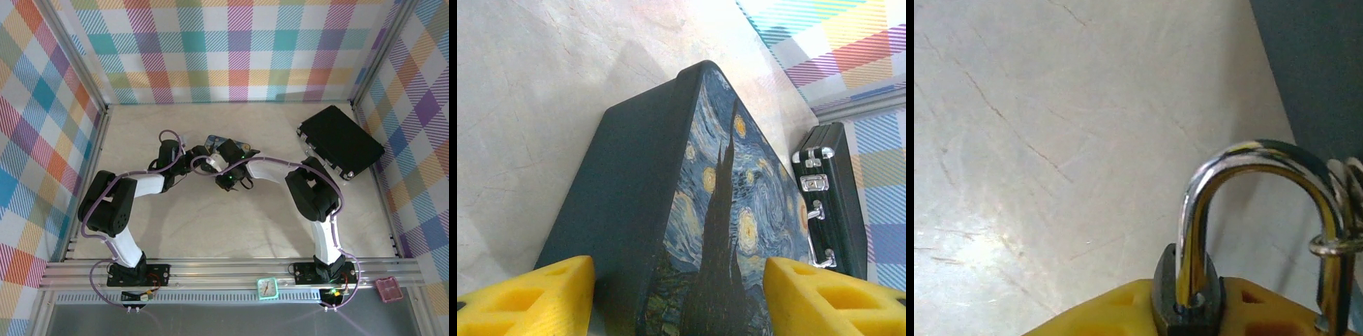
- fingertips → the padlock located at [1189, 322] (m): 0.024
